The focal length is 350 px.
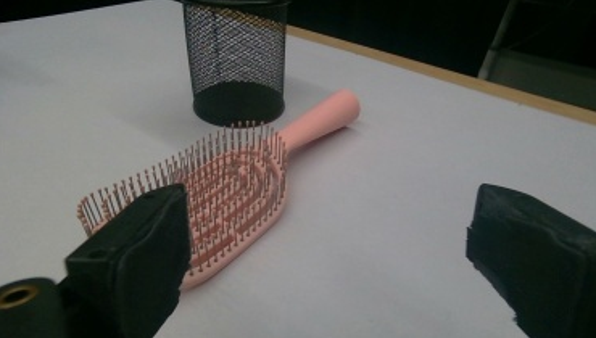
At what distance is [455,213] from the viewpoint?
22.5cm

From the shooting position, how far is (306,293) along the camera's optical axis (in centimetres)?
17.2

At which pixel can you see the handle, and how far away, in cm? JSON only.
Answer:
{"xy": [324, 113], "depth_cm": 27.9}

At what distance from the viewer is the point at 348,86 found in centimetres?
37.8

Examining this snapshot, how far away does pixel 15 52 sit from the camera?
1.301 feet

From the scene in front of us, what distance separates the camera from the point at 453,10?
5.886 feet

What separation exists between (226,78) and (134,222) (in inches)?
8.64

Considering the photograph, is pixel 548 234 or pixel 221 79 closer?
pixel 548 234

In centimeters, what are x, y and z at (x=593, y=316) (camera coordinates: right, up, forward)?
(5.2, -2.6, 6.1)

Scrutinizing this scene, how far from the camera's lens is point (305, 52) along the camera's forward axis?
458mm

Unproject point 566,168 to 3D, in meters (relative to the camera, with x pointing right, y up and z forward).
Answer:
(0.214, 0.001, 0.276)

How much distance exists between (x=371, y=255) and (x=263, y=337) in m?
0.07

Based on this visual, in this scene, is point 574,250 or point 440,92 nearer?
point 574,250

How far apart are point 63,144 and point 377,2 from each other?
1610mm

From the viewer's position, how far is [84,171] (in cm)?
23.9

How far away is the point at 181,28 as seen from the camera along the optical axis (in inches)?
19.94

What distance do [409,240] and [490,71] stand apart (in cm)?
161.5

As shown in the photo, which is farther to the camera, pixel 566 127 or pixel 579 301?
pixel 566 127
